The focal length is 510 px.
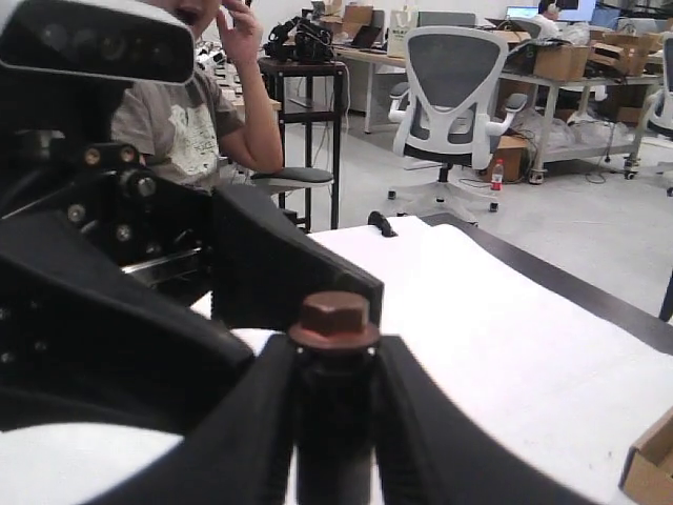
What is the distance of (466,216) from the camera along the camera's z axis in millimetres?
2615

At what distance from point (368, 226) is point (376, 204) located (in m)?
1.939

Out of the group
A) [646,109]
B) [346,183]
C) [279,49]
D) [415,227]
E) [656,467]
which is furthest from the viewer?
[646,109]

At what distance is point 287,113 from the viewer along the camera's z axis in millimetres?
1927

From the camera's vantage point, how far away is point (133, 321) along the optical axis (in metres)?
0.119

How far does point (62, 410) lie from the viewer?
0.131 metres

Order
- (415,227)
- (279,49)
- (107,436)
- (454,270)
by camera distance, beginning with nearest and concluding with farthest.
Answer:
(107,436) → (454,270) → (415,227) → (279,49)

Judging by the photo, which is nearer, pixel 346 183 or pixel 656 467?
pixel 656 467

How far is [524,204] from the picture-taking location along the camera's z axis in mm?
2843

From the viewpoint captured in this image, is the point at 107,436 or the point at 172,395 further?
the point at 107,436

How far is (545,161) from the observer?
10.531 ft

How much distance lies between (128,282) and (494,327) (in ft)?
1.595

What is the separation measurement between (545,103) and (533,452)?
323.6cm

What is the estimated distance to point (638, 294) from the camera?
6.565 feet

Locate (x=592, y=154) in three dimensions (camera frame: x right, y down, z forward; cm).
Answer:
(168.3, -49.8, 339.7)

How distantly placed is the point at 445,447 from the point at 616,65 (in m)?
3.829

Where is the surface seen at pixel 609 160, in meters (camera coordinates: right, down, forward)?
(1.901, -0.484, 3.604)

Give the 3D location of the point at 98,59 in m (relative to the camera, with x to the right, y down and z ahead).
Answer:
(-0.079, -0.057, 0.172)

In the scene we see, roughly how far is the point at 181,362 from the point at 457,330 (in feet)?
1.518

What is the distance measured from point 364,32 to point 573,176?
1.837 m

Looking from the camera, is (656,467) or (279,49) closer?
(656,467)

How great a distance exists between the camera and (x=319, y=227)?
2455 millimetres

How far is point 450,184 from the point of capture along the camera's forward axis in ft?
9.998
